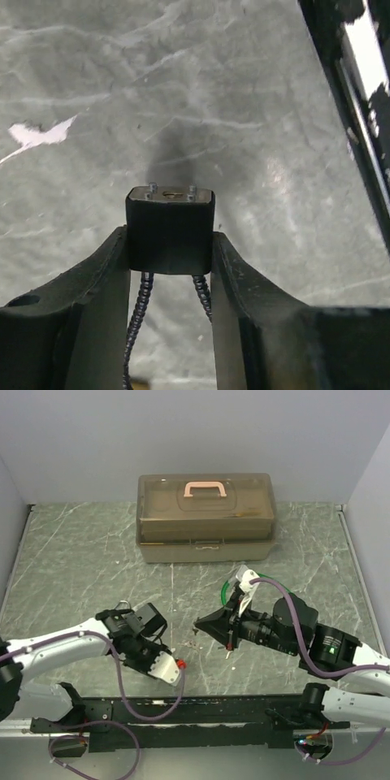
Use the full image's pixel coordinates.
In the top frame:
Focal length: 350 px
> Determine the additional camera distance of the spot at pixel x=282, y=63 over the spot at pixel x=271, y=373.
8.2 cm
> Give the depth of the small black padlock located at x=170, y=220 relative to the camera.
12.9 cm
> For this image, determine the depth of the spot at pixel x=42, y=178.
17.2 cm
